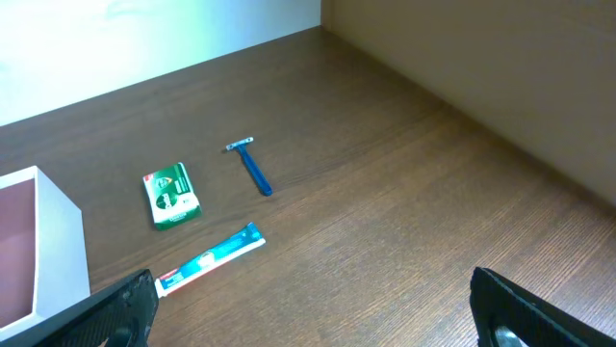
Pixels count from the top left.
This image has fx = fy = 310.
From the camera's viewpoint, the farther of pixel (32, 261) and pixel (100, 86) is pixel (100, 86).
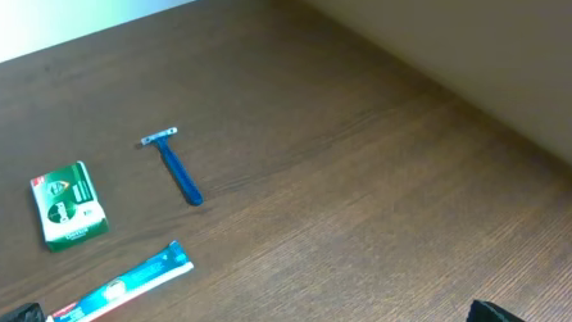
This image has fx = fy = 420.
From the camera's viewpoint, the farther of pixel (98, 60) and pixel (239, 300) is pixel (98, 60).
